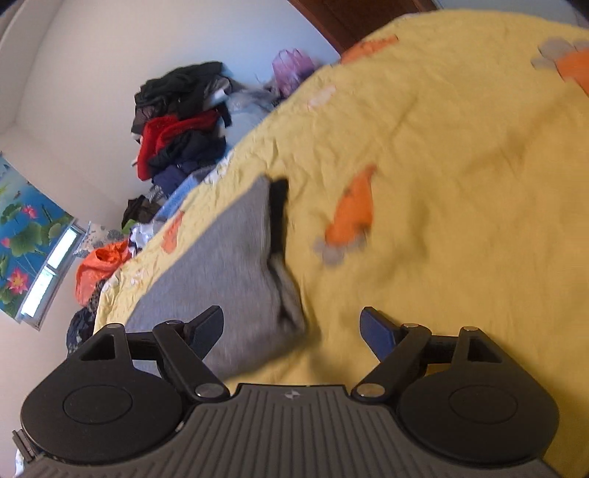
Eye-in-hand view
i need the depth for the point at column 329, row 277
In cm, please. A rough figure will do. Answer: About 19 centimeters from the camera.
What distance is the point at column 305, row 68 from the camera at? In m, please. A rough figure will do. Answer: It's roughly 1.63 meters from the lens.
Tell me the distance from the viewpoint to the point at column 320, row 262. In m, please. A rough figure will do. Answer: I'd say 0.21 meters.
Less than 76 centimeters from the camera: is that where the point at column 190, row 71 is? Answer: no
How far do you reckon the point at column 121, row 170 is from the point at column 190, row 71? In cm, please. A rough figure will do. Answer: Just about 130 centimeters.
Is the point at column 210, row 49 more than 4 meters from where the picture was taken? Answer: no
